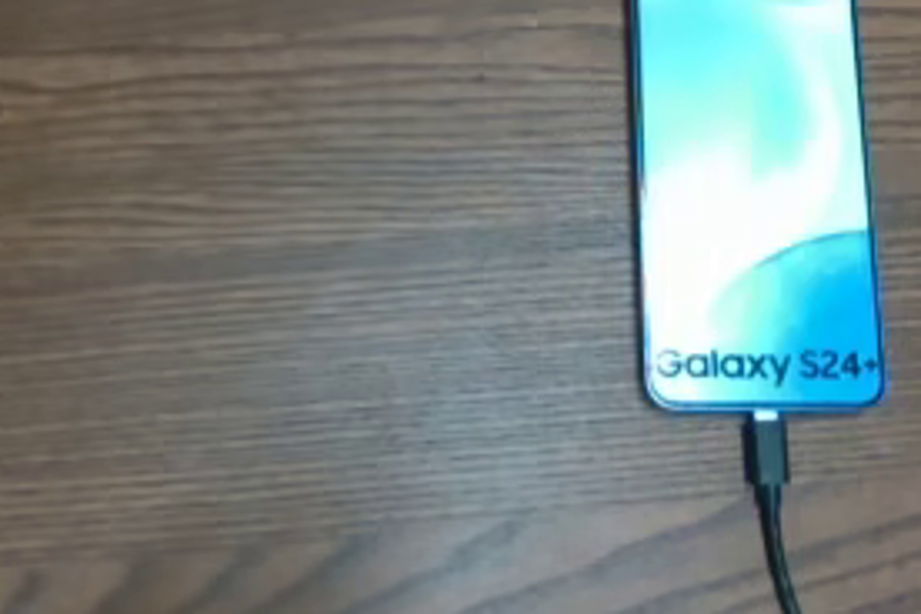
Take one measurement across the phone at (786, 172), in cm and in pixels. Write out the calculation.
Physical size ≈ 7.6 cm
Edges: (635, 178), (868, 169)
Size in pixels = √((868 − 635)² + (178 − 169)²) = 233 px
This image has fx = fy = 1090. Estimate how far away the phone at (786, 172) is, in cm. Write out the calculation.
Depth = focal length × physical size / size in pixels = 1090 × 7.6 / 233 = 35.6 cm
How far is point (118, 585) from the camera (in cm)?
31.8
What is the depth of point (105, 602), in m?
0.317
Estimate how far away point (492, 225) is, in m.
0.346
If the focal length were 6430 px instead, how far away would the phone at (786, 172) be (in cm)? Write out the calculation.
Depth = focal length × physical size / size in pixels = 6430 × 7.6 / 233 = 209.7 cm
